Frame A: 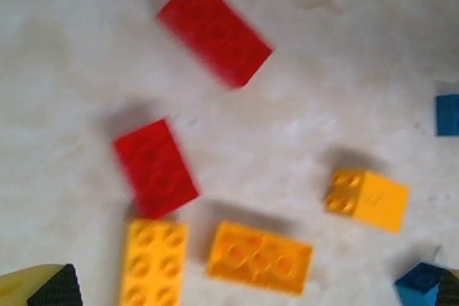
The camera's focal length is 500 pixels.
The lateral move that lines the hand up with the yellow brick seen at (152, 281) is 5.6 centimetres to the left.
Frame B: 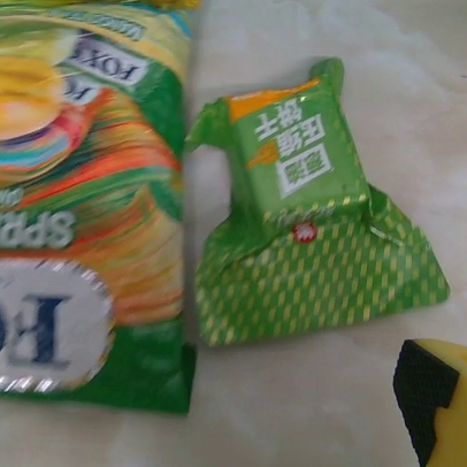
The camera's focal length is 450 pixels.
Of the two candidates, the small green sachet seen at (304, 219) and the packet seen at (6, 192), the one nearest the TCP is the small green sachet.
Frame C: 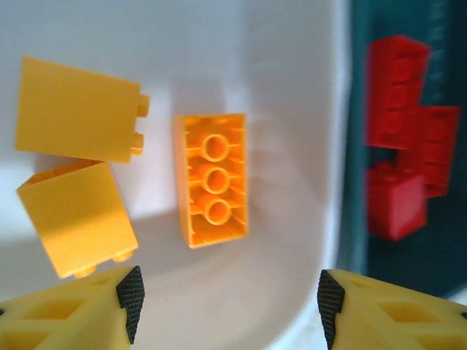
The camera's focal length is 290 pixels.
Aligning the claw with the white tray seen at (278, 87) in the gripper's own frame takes 2.1 centimetres to the right and 5.1 centimetres up.
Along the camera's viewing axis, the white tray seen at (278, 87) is 13.4 centimetres out.
